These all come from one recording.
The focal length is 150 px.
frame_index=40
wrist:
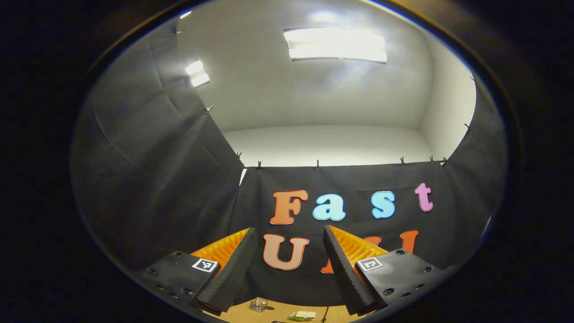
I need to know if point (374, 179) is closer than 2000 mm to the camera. yes
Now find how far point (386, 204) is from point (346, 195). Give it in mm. ~276 mm
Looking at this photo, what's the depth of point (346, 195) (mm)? ~803 mm
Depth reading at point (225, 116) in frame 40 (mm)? ~2287 mm
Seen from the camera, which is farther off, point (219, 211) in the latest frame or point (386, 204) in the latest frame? point (219, 211) in the latest frame
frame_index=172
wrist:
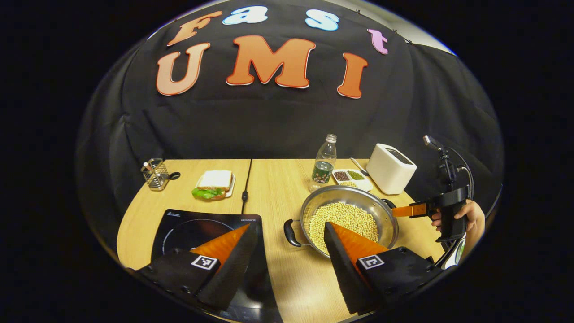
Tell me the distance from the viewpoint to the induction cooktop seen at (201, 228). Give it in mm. ~236 mm
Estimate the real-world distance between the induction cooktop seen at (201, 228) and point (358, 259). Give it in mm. ~301 mm
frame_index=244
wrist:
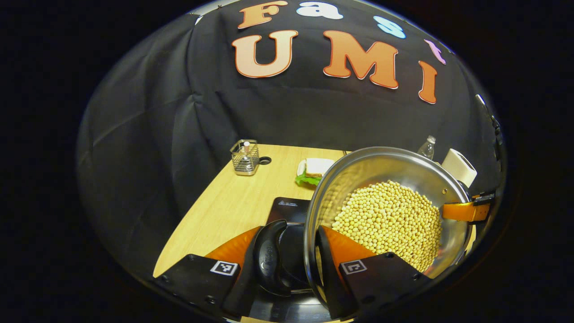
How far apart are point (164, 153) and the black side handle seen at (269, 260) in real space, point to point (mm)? ~608 mm
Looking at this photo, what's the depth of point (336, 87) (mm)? ~401 mm
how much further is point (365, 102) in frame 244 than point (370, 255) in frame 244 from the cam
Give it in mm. ~342 mm
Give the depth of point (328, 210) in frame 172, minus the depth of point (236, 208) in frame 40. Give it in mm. -564 mm
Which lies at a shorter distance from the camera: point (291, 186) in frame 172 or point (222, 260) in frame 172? point (222, 260) in frame 172
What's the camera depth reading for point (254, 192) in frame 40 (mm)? ~984 mm
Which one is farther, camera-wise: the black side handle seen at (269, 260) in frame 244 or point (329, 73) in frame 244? point (329, 73) in frame 244
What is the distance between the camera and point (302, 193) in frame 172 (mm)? ~465 mm
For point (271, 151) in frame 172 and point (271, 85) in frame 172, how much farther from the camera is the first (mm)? ~200 mm
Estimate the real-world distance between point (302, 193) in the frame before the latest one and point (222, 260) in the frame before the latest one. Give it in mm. ~407 mm
